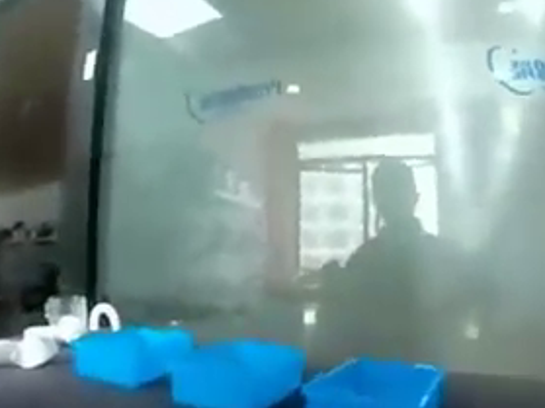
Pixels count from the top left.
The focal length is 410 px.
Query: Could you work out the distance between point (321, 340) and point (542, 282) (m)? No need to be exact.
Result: 0.42 meters
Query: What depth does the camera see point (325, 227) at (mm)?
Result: 758 millimeters
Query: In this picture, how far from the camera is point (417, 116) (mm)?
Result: 706 millimeters
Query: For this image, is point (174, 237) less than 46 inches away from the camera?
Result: Yes
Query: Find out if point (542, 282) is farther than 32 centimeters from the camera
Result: Yes
